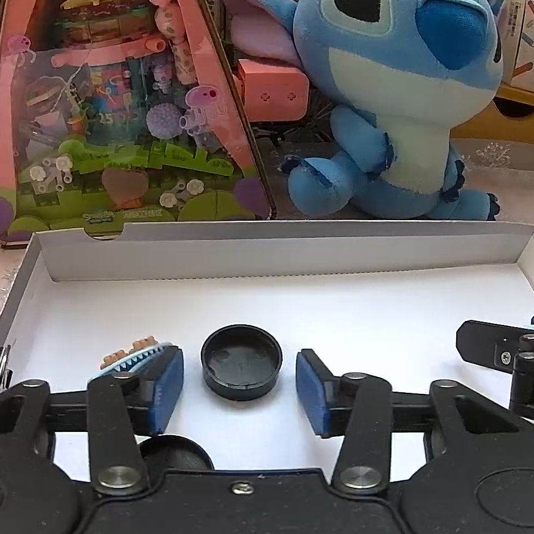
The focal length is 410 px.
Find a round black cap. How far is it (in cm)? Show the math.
Pixel: (241, 362)
Opposite edges: (203, 366), (282, 360)
Span in pixels = √((282 - 203)² + (366 - 360)²) = 79 px
Real span ≈ 3.4 cm
Depth = focal length · real span / span in pixels = 410 · 3.4 / 79 = 17.6 cm
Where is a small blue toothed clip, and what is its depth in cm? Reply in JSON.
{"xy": [133, 355], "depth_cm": 16.2}
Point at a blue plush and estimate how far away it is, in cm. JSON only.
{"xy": [400, 76], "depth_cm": 19.9}
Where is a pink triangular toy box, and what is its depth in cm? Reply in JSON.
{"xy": [113, 93], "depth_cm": 20.6}
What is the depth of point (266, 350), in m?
0.176
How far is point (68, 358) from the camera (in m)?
0.173
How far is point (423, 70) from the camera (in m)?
0.193
